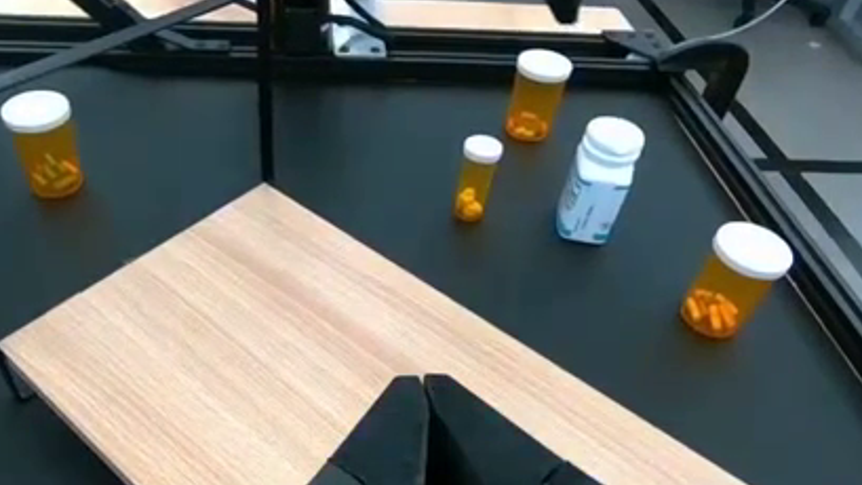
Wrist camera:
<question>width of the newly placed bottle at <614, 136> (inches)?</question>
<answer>1.6 inches</answer>
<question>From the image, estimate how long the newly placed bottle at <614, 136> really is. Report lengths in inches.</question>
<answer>3.6 inches</answer>
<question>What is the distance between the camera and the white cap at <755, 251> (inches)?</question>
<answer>16.4 inches</answer>
